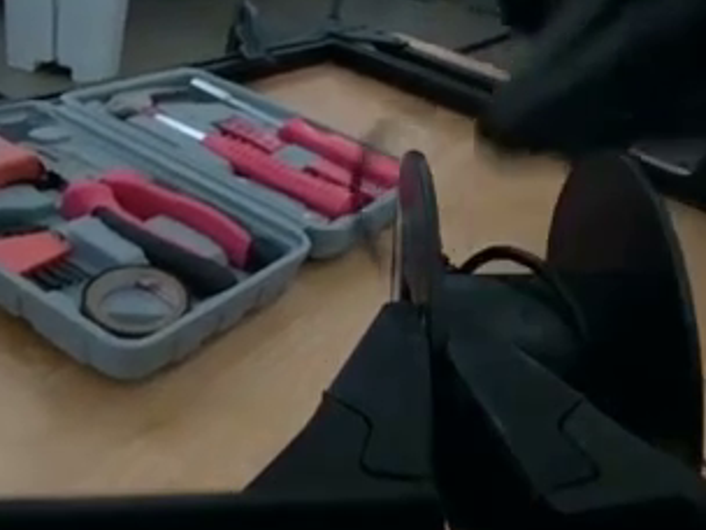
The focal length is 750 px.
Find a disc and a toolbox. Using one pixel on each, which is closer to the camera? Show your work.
Disc: pixel (138, 298), depth ≈ 30.4 cm
Toolbox: pixel (96, 221), depth ≈ 34.2 cm
Comparison: 30.4 < 34.2
Closer to the camera: disc
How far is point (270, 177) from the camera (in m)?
0.421
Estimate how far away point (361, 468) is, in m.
0.061
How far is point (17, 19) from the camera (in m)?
2.464
